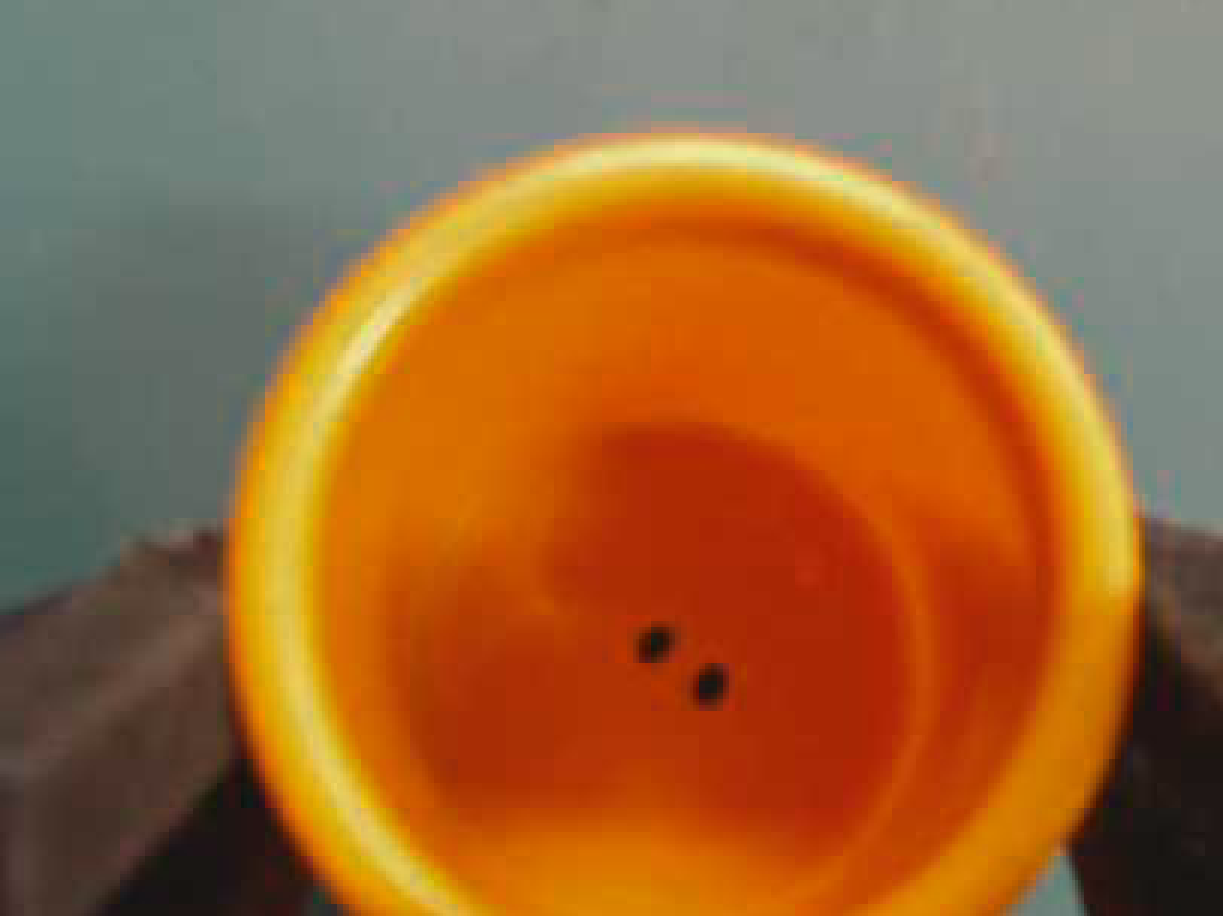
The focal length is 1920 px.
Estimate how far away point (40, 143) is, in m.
0.197
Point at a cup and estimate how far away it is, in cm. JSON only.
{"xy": [685, 595], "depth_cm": 16.2}
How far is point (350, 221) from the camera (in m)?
0.196
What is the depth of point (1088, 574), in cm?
12.2
